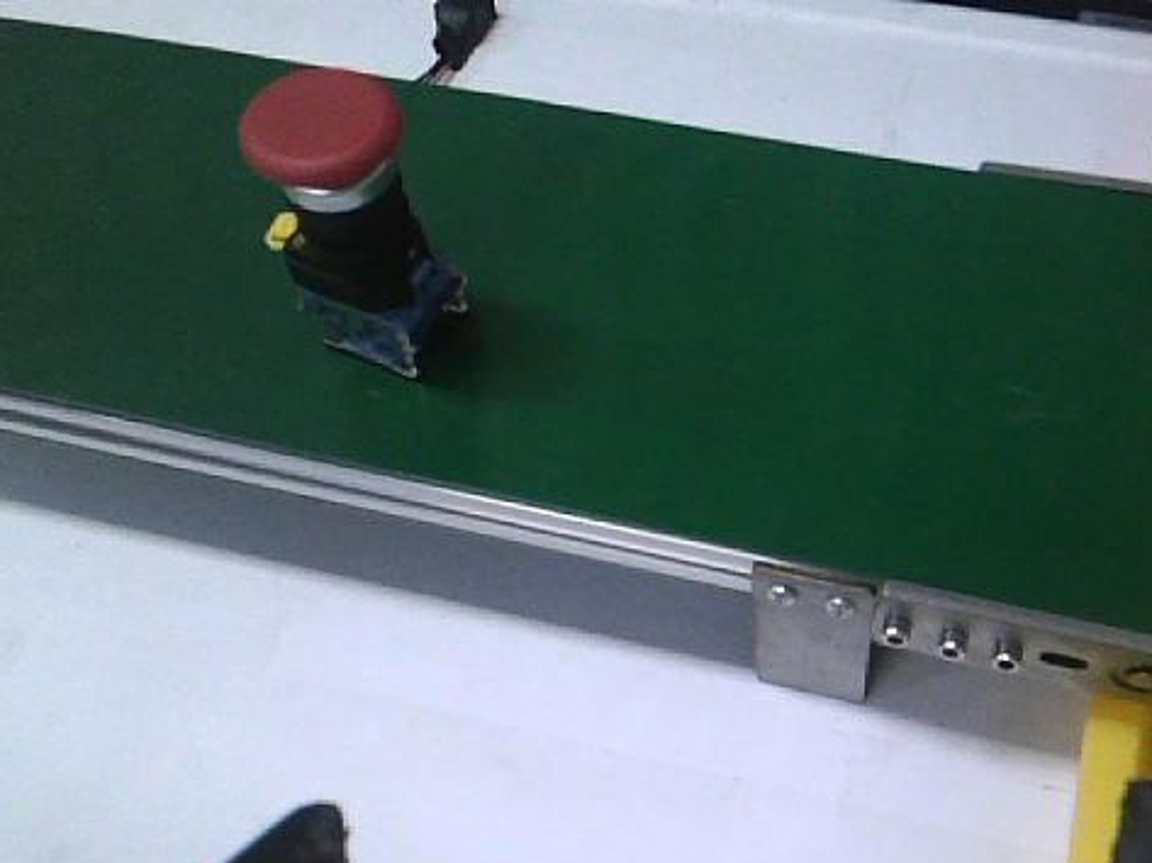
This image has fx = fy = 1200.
the red button @ (x=320, y=127) depth value: 290 mm.
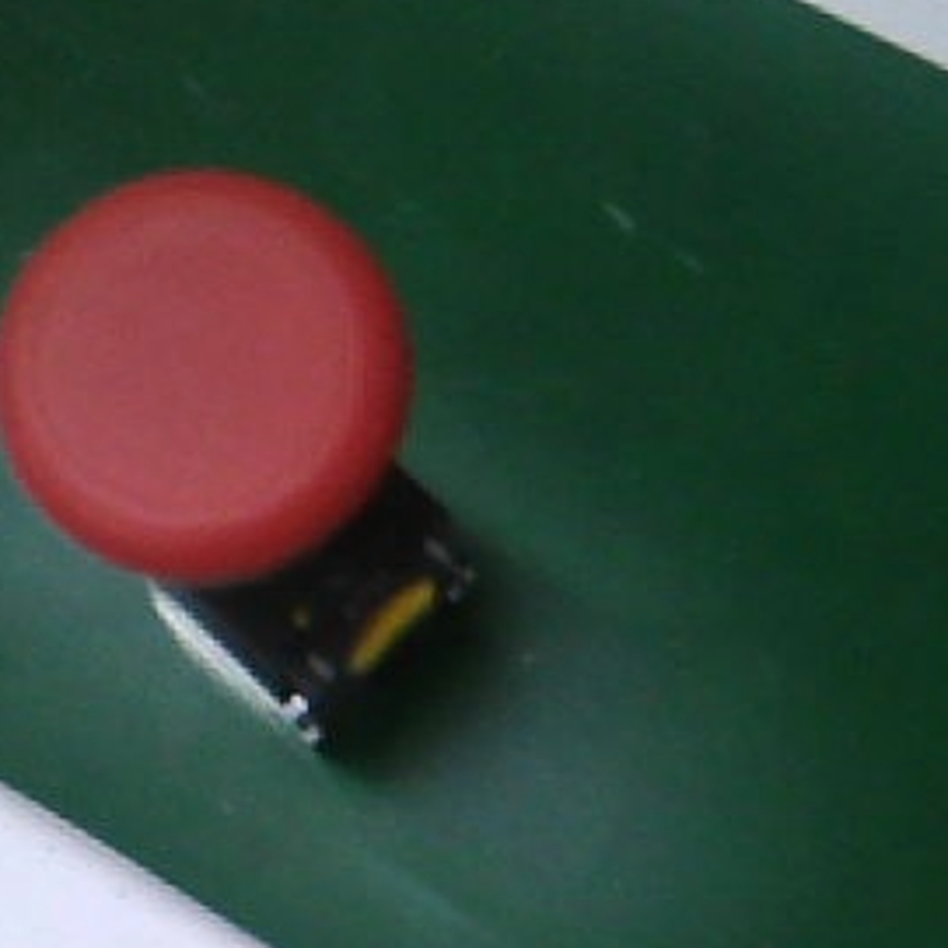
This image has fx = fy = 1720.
the red button depth value: 159 mm.
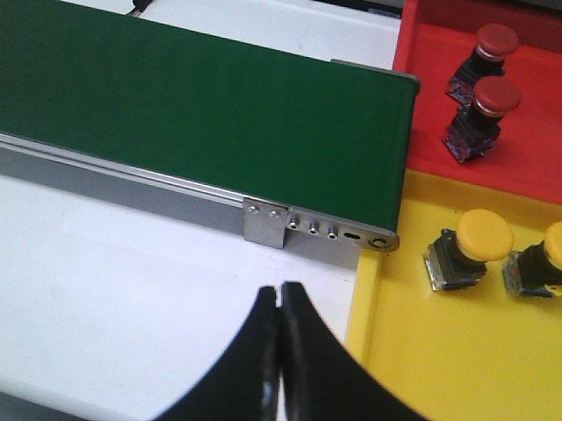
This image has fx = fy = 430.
the yellow button @ (x=485, y=237) depth value: 287 mm.
